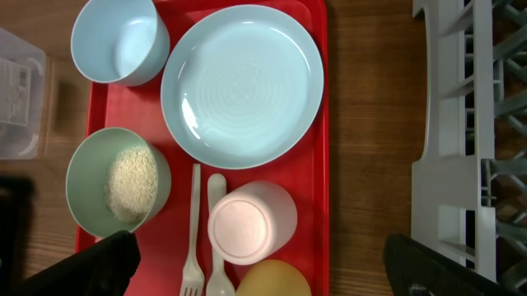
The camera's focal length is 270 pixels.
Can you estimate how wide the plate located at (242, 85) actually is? 186 mm
